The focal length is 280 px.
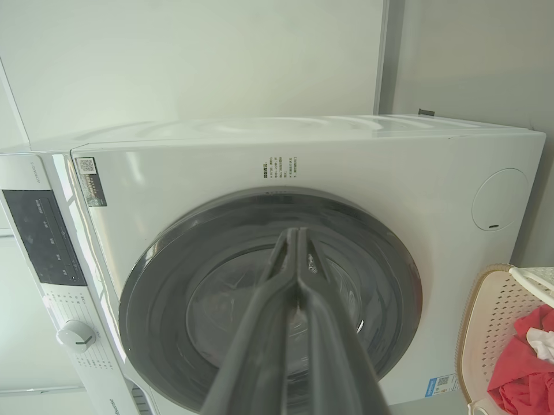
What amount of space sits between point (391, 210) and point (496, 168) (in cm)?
18.2

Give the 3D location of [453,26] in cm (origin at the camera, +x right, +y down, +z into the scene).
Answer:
(42.9, -44.4, 66.5)

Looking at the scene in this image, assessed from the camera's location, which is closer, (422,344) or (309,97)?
(422,344)

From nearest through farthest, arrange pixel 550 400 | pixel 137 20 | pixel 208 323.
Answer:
1. pixel 550 400
2. pixel 208 323
3. pixel 137 20

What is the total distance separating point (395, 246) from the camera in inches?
16.23

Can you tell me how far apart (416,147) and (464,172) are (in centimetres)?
9.4

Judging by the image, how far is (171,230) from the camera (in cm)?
40.4

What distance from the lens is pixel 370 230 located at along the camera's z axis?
1.325 ft

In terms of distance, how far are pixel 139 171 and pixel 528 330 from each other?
63.2 cm

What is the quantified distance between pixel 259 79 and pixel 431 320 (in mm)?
869

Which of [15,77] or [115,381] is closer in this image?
[115,381]

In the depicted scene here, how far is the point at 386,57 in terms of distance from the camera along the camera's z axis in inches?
38.68

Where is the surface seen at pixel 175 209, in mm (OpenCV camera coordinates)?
(-142, 4, 422)

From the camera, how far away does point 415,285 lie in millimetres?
433

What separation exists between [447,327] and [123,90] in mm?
1118

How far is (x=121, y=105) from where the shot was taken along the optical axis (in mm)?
991

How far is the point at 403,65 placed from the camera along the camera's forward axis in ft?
3.126

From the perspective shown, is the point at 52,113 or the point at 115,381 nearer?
the point at 115,381

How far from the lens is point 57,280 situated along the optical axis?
51.1 centimetres

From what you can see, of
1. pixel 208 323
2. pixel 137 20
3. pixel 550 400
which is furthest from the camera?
pixel 137 20

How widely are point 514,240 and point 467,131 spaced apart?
8.50 inches

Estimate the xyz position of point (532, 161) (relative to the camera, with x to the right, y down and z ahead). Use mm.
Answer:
(412, -78, 413)

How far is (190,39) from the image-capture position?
0.927 m
